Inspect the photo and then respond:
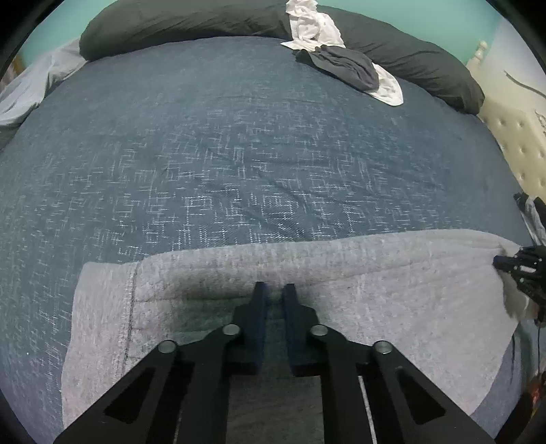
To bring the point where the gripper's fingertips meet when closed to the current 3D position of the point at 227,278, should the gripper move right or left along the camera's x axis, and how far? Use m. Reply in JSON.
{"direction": "left", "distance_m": 0.024}

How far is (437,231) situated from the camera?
0.575 feet

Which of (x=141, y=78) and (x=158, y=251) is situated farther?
(x=141, y=78)

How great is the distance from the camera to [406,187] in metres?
0.228

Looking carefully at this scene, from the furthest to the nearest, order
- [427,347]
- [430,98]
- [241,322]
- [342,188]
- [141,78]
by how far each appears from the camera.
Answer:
1. [430,98]
2. [141,78]
3. [342,188]
4. [427,347]
5. [241,322]

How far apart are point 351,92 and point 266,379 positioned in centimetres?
47.0

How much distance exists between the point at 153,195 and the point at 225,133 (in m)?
0.105

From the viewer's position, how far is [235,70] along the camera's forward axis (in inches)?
11.79

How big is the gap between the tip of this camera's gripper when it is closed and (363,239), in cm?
7.1

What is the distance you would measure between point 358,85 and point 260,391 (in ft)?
1.726

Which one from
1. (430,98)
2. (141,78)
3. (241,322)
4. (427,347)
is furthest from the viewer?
(430,98)

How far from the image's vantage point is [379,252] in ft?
0.440

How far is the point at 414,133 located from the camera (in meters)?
0.323

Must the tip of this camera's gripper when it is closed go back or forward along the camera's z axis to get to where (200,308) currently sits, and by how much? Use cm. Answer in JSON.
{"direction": "back", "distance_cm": 3.4}

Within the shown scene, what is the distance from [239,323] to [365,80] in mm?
517

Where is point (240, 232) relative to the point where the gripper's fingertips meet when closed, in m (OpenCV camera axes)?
(-0.025, -0.035, 0.029)

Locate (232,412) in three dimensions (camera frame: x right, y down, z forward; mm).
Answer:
(-22, 96, 80)

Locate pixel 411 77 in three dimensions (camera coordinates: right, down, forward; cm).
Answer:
(55.1, -62.1, 52.7)

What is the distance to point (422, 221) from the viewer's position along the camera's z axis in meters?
0.207

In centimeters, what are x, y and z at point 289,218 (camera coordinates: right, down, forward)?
(1.3, -1.2, 17.3)

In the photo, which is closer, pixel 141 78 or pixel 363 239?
pixel 363 239

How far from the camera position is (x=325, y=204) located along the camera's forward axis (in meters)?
0.188

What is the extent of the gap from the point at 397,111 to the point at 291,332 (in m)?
0.508

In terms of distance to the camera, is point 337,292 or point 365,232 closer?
point 337,292

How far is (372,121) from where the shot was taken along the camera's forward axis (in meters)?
0.292

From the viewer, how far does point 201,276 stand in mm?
102

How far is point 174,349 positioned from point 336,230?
0.152 metres
